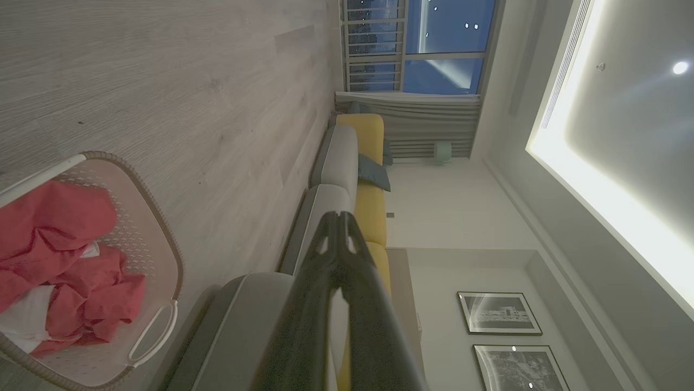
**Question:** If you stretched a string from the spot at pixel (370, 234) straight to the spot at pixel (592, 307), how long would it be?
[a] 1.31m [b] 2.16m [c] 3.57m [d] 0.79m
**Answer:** [b] 2.16m

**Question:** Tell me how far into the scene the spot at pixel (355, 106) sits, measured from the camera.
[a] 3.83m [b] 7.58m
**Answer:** [a] 3.83m

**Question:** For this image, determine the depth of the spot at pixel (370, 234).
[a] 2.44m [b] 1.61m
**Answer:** [a] 2.44m

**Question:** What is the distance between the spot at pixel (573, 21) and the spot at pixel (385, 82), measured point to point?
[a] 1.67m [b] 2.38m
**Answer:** [b] 2.38m

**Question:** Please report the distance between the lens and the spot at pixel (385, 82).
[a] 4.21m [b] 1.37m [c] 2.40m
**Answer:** [a] 4.21m

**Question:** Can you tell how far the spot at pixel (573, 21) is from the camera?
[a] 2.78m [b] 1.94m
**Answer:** [a] 2.78m

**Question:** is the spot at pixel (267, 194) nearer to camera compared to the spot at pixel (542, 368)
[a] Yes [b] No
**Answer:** [a] Yes

